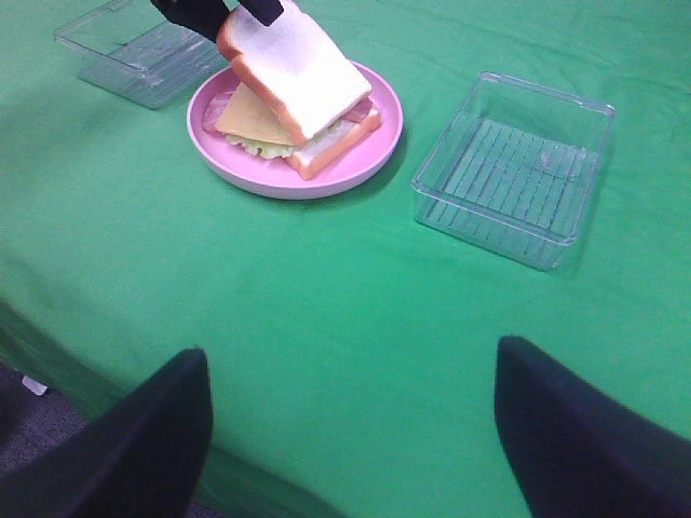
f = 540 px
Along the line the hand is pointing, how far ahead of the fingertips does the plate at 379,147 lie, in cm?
roughly 40.8 cm
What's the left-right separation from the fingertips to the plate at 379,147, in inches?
right: 1.6 in
